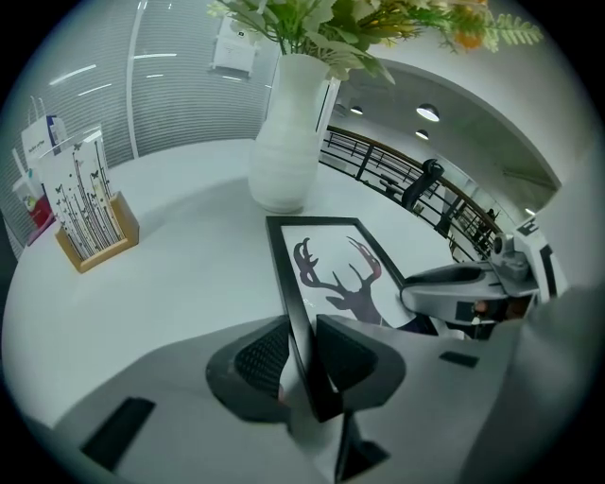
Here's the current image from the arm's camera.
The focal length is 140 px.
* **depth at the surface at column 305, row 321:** 0.12 meters
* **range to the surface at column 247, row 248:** 0.15 meters
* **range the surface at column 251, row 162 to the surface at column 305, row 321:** 0.20 meters
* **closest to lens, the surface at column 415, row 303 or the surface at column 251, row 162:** The surface at column 415, row 303
